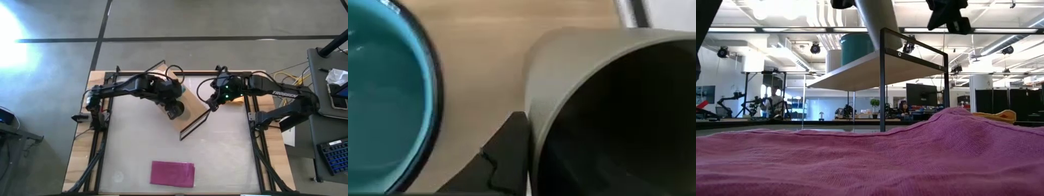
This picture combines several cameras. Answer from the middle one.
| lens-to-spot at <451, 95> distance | 23.8 cm |
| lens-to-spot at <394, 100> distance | 22.3 cm |
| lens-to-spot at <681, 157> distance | 13.5 cm |
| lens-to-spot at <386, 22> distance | 17.2 cm |
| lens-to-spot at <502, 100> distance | 24.3 cm |
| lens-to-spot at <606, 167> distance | 7.1 cm |
